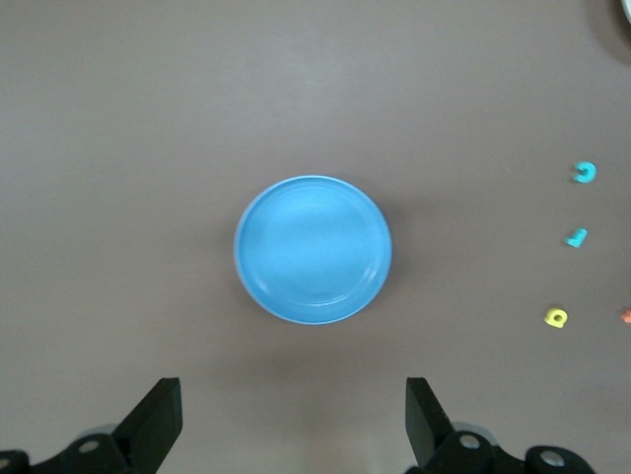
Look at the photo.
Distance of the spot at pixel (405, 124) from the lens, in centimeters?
46.6 centimeters
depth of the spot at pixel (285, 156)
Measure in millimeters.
476 millimeters
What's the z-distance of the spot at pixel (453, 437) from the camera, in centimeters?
10.8 centimeters
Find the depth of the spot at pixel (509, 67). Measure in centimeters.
44.9 centimeters
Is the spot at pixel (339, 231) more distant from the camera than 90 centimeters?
No
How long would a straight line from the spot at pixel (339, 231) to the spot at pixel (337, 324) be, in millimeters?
135 millimeters
